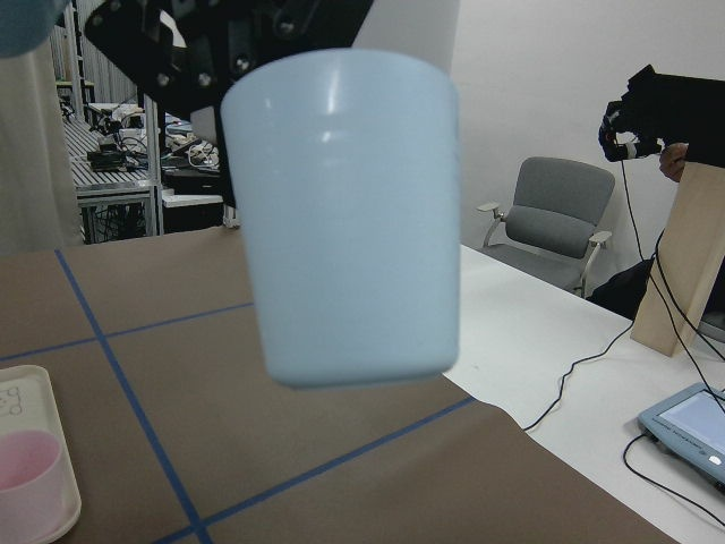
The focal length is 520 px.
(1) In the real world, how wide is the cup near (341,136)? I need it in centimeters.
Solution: About 6.6 cm
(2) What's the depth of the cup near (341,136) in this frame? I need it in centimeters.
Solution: About 13.7 cm
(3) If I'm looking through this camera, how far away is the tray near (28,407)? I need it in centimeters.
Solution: About 64.0 cm
